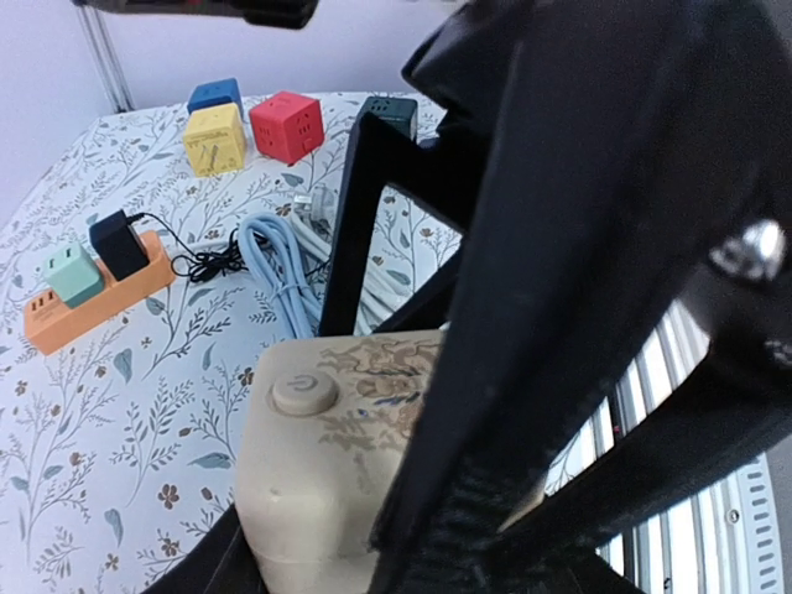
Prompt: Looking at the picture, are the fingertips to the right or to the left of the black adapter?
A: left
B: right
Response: B

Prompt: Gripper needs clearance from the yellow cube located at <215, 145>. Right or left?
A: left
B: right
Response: B

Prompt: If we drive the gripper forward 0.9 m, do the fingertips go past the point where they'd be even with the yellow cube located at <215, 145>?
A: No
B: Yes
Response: B

